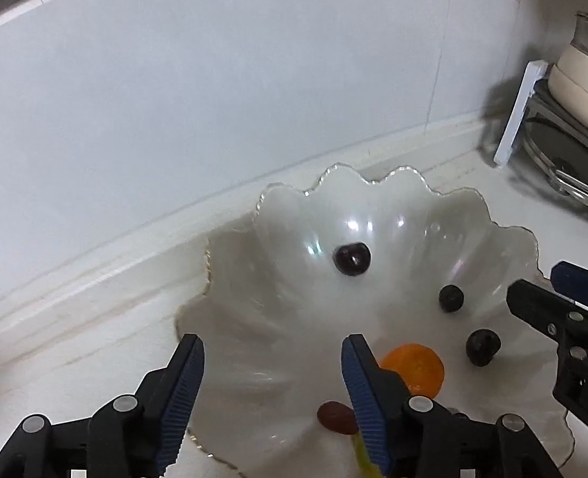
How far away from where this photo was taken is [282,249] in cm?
25.1

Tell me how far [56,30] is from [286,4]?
0.144 meters

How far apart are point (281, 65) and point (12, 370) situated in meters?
0.353

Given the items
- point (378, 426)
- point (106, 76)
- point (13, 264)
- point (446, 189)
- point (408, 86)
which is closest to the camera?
point (378, 426)

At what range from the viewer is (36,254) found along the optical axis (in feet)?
0.624

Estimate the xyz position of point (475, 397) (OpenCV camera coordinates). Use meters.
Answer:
(0.138, 0.115, 0.198)

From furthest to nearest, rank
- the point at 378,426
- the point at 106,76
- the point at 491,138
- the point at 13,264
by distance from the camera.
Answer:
the point at 491,138 → the point at 13,264 → the point at 106,76 → the point at 378,426

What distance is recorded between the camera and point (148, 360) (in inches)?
8.95

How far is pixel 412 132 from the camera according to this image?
1.135ft

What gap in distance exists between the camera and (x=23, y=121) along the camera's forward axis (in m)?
0.133

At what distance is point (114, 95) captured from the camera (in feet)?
0.530

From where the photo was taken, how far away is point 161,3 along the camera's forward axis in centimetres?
13.9

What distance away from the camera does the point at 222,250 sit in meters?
0.215

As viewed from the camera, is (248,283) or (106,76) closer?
(106,76)

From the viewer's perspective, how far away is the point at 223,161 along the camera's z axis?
243 millimetres

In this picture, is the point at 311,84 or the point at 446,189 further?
the point at 446,189

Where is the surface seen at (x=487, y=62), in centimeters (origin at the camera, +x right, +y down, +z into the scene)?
(26.2, -23.8, 33.7)

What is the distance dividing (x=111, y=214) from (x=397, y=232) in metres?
0.232

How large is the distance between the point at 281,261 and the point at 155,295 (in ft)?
0.383

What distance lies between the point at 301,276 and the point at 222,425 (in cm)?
13.5

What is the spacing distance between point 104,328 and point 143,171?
0.142 meters

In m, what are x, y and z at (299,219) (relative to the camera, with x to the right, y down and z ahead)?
(0.005, -0.015, 0.258)

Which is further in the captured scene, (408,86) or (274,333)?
(408,86)
